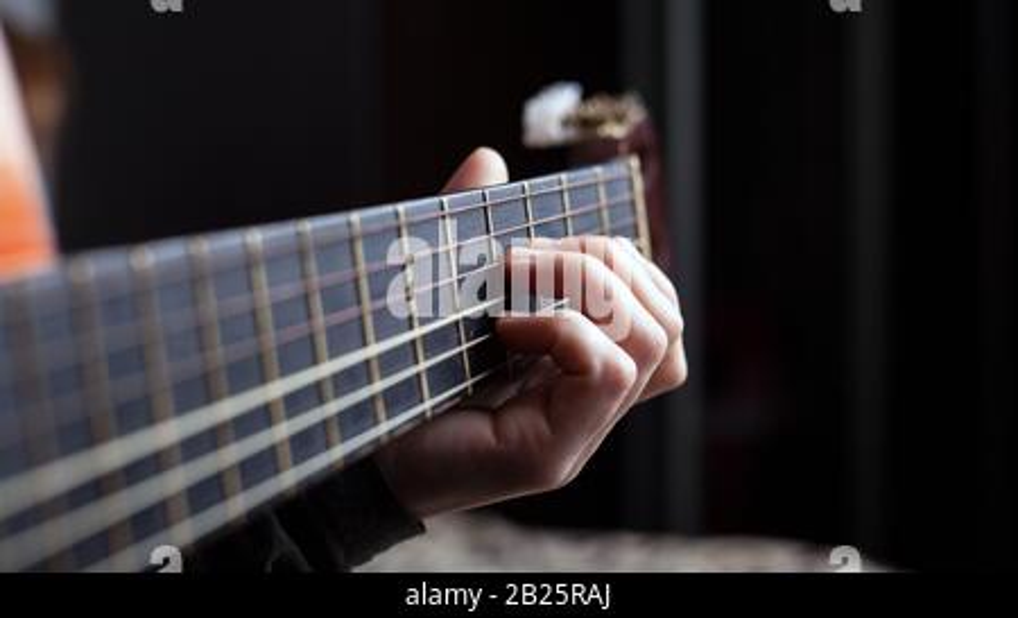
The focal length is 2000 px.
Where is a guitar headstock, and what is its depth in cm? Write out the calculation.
Pixel: (607, 143)
Edge pixels: (553, 87), (668, 263)
Apparent size = sqrt((668 - 553)^2 + (263 - 87)^2) = 210 px
True size ≈ 9.0 cm
Distance from the camera = focal length * true size / apparent size = 2000 * 9.0 / 210 = 85.7 cm
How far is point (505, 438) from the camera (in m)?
0.711
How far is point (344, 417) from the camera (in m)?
0.596
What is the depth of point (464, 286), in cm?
65.2
